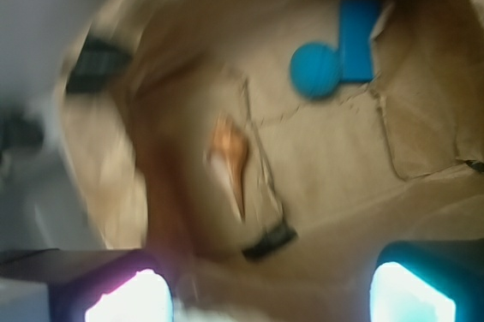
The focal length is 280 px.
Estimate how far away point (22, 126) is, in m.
0.244
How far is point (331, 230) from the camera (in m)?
0.234
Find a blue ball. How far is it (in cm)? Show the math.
Location: (314, 66)
Endpoints: (289, 71), (340, 71)
Span in pixels = 340 - 289 = 51 px
True span: about 3.7 cm
Depth = focal length * true span / span in pixels = 280 * 3.7 / 51 = 20.3 cm
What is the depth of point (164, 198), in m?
0.234
